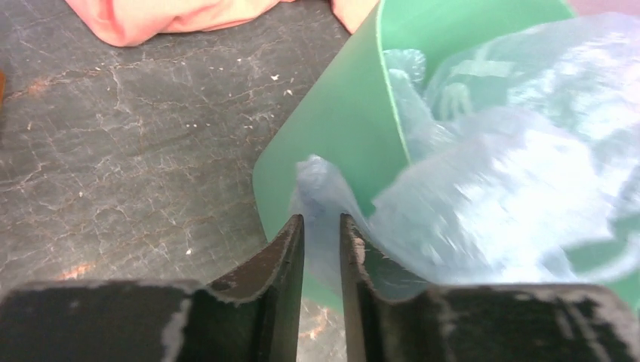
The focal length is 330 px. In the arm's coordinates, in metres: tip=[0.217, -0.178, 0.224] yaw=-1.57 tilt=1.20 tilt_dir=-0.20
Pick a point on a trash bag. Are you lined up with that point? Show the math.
Trash bag: at (483, 188)
Where the gripper would land if it went straight down: (315, 224)
Error right in the image ≈ 0.029 m
Error up in the image ≈ 0.004 m
Image right, in the arm's axes = (cos(yaw), sin(yaw)) = (cos(-1.57), sin(-1.57)) = (0.001, -1.000)
Image up, in the arm's axes = (-sin(yaw), cos(yaw)) = (1.000, 0.001)
Move = error right * image right + error up * image up = 0.029 * (0.001, -1.000) + 0.004 * (1.000, 0.001) = (0.004, -0.029) m
Goal = tip + move = (0.217, -0.178) + (0.004, -0.029) = (0.221, -0.207) m
Distance to move = sqrt(0.004^2 + (-0.029)^2) = 0.029 m
Lined up (within 0.02 m)? 0.029 >= 0.02, so no
